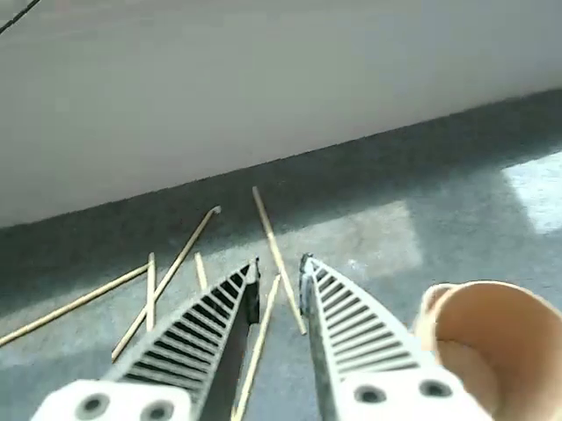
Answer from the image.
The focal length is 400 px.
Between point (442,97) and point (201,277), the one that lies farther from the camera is point (442,97).
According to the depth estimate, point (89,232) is 45.7 cm from the camera.
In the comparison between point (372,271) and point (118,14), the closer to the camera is point (118,14).
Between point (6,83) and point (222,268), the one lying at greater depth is point (222,268).
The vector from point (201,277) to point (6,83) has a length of 24.6 cm.
